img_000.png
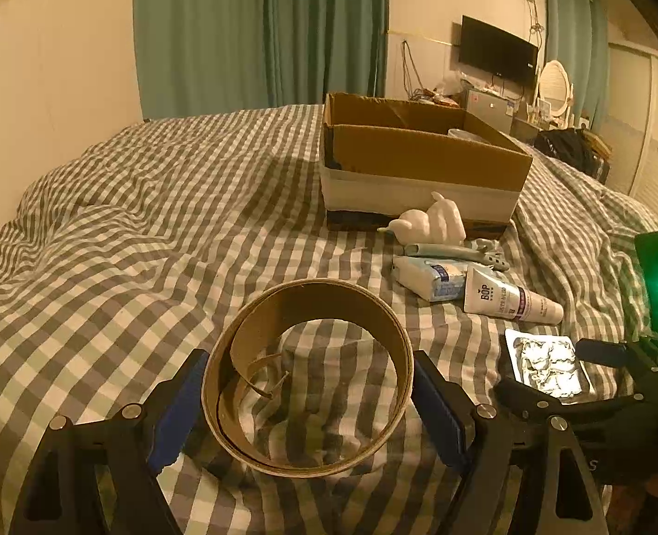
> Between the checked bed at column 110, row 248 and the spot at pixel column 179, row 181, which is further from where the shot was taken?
The spot at pixel column 179, row 181
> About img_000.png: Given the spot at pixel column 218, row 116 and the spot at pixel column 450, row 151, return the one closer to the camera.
The spot at pixel column 450, row 151
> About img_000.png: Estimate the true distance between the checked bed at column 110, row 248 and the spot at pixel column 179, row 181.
Approx. 0.192 metres
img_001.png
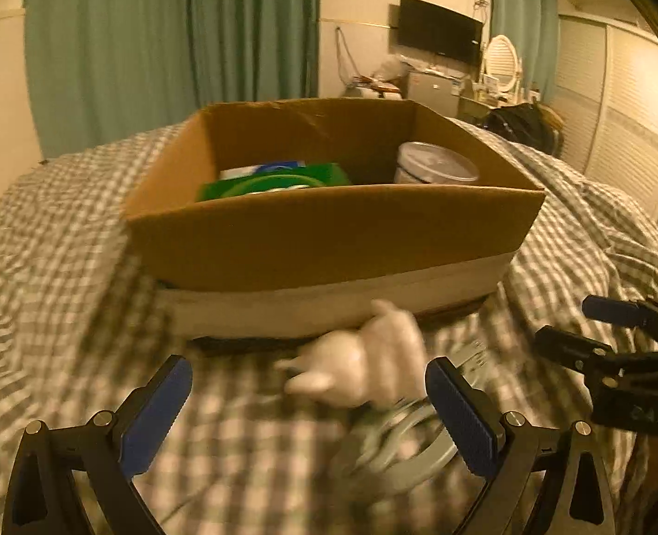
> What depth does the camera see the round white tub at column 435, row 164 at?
Approx. 0.186 metres
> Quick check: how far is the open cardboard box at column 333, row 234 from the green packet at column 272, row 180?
Approx. 0.074 metres
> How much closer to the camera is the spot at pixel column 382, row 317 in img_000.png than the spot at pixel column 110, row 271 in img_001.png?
0.071 metres
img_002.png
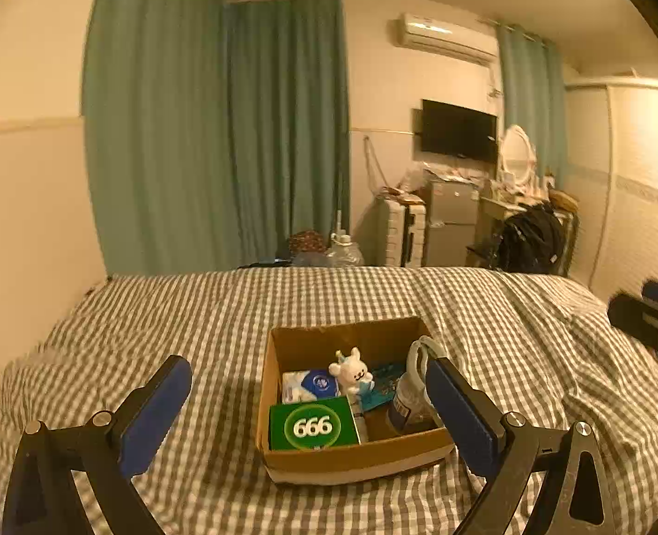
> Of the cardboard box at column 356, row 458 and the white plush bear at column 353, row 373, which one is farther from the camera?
The white plush bear
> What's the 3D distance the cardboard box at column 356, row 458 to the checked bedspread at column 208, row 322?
Approx. 0.409 metres
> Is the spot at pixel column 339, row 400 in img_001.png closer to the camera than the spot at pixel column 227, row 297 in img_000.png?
Yes
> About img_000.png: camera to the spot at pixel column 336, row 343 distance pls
Approx. 0.170 metres
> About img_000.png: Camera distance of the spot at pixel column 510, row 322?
Approx. 0.187 metres
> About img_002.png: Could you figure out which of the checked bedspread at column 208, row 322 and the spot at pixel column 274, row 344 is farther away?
The checked bedspread at column 208, row 322
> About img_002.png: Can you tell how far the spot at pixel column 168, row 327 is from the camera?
Approx. 0.509 metres
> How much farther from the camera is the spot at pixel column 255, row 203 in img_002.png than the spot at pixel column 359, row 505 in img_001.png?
2.181 metres
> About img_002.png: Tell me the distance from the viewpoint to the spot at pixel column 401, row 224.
Approx. 1.878 metres
